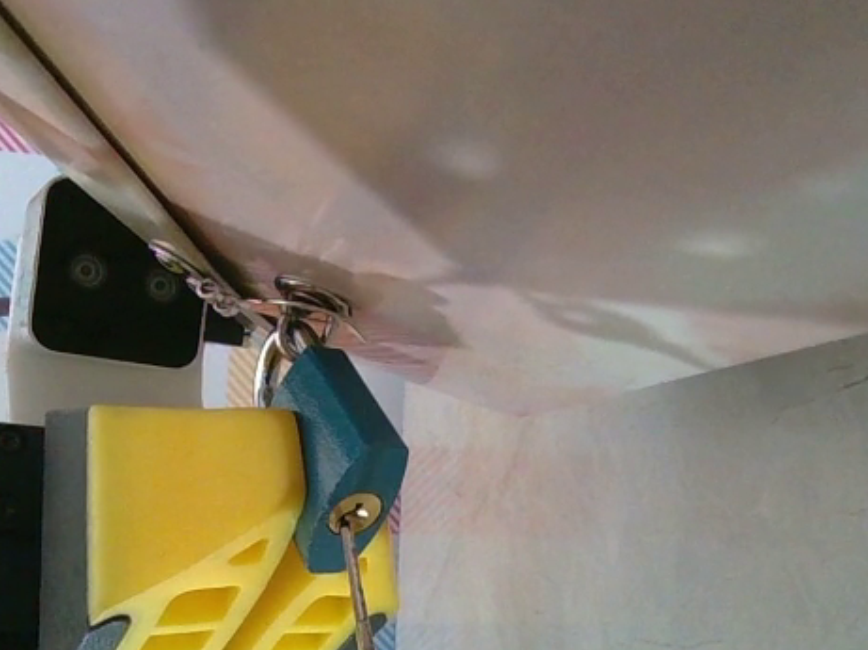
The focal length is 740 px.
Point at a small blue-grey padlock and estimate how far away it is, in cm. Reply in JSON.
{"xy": [354, 456], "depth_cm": 9.8}
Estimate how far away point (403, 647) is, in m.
0.604
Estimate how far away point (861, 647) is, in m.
0.153
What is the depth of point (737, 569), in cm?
19.5
